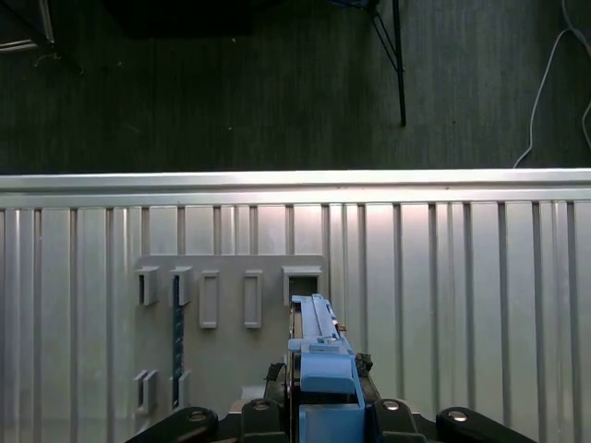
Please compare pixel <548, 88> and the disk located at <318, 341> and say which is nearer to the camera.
the disk located at <318, 341>

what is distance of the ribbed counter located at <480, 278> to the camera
406 mm

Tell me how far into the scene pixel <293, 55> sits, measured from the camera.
1216 mm

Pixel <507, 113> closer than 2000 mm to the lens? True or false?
true

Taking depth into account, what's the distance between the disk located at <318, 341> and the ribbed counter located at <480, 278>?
318 mm

